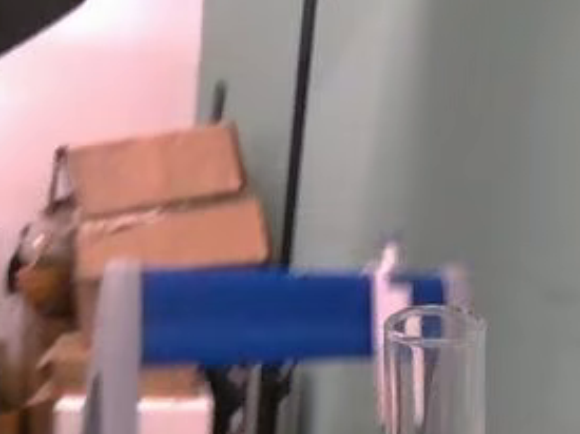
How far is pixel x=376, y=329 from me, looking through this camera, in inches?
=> 25.9
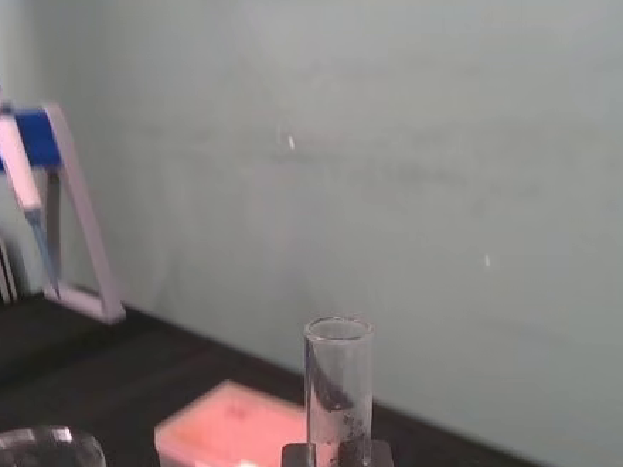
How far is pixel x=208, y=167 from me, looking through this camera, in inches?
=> 39.7
